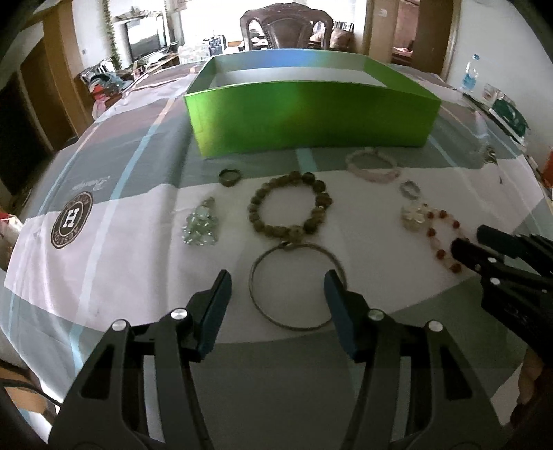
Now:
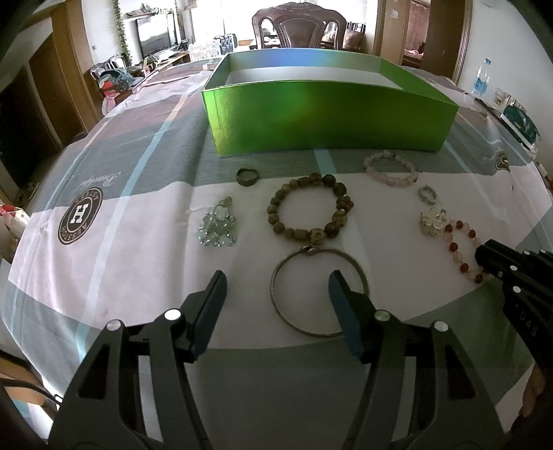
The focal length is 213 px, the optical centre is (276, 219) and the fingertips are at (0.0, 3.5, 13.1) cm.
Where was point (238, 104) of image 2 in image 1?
[222, 106]
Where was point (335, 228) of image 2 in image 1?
[314, 225]
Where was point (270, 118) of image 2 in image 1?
[254, 119]
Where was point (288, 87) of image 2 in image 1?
[272, 88]
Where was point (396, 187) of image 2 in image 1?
[378, 182]
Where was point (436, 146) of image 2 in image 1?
[420, 142]
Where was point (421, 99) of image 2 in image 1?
[402, 96]
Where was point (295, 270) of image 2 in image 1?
[273, 265]
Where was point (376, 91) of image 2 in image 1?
[360, 89]
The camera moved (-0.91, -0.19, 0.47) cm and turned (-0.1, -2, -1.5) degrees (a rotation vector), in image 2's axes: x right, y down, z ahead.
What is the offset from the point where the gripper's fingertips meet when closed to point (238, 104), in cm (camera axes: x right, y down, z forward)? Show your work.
Match in image 1: (222, 106)
Lens distortion: too large to triangulate
Depth ≈ 15.6 cm
Right of the camera ≈ -3.1 cm
Down from the camera ≈ -9.6 cm
Offset = (right, down, depth) - fingertips = (-3.1, -9.6, 15.6) - (0.0, 3.5, 13.1) = (-3.1, -13.1, 2.5) cm
Between the fingers? no
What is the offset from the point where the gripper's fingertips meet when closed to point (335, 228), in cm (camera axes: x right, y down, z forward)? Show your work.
Match in image 1: (314, 225)
Lens distortion: too large to triangulate
Depth ≈ 14.2 cm
Right of the camera ≈ 4.1 cm
Down from the camera ≈ 0.6 cm
Offset = (right, down, depth) - fingertips = (4.1, 0.6, 14.2) - (0.0, 3.5, 13.1) = (4.1, -2.9, 1.1) cm
Between the fingers? no
